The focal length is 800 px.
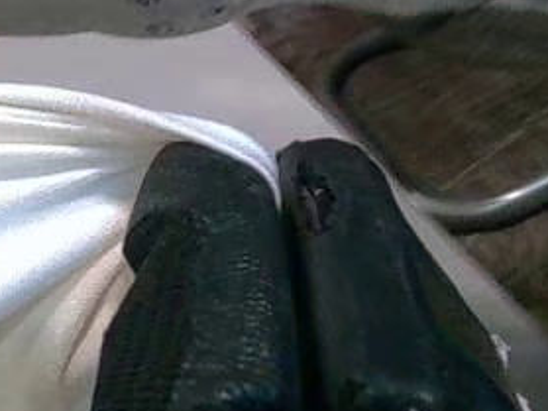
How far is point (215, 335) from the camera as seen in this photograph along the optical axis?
0.062m

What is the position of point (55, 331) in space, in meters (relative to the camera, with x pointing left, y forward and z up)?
(0.029, 0.103, -0.016)

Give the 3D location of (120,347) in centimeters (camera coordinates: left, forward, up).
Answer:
(1.3, 6.6, -1.1)

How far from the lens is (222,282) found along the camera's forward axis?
6.6cm

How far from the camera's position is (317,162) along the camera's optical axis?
8.7cm

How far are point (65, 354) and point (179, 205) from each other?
38mm

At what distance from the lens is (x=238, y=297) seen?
64 mm

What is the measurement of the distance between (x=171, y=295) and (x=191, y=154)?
2.6cm

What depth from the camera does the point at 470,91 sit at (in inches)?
27.20

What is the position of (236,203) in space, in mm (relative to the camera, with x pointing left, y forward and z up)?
(4, 77, 0)

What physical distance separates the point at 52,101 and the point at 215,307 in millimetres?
58

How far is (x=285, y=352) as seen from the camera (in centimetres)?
6.2

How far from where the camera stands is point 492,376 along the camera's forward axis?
0.218ft

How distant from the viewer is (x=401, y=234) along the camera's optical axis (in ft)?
0.246

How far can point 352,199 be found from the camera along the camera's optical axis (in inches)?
3.07
